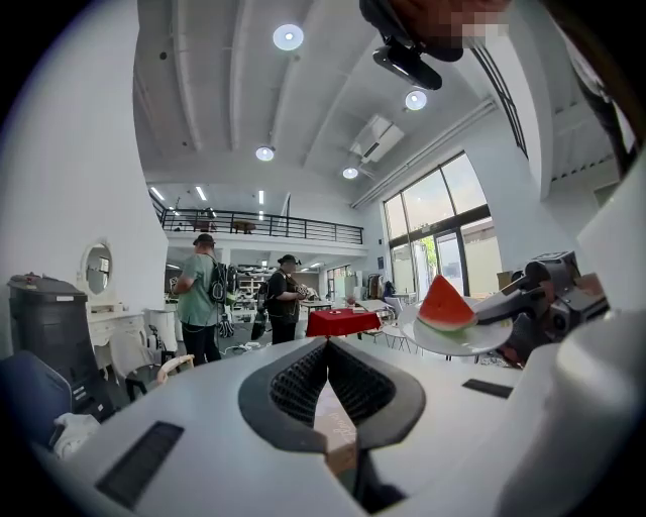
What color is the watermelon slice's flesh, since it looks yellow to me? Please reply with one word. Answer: Red
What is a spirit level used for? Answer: A spirit level is used to check whether a surface is perfectly horizontal or vertical.
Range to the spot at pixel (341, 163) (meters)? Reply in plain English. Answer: About 5.55 m from the camera.
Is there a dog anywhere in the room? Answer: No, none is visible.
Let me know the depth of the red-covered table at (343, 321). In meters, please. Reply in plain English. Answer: Maybe 1.72 m.
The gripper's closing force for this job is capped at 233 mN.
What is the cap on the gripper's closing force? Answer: 233 mN
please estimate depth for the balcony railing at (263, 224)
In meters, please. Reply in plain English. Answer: I'd estimate 5.13 m.
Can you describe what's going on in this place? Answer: This is a bright, high-ceilinged room with white walls, tall windows and an upper level behind a dark railing. Two people in caps are standing in the background among tables and equipment. In front of the camera are a dark gripper, a pale surface and a slice of watermelon.
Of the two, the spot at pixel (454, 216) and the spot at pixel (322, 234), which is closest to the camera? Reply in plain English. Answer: The closer one is the spot at pixel (454, 216).
